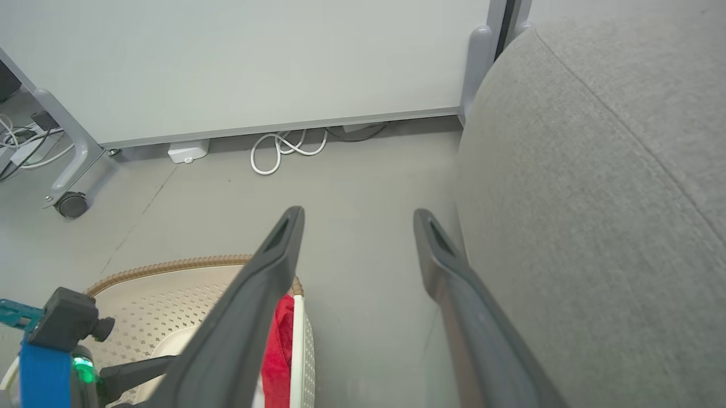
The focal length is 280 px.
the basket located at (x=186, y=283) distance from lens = 35.1 cm.
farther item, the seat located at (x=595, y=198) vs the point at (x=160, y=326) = The point at (x=160, y=326).
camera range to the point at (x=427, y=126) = 71.9 cm.
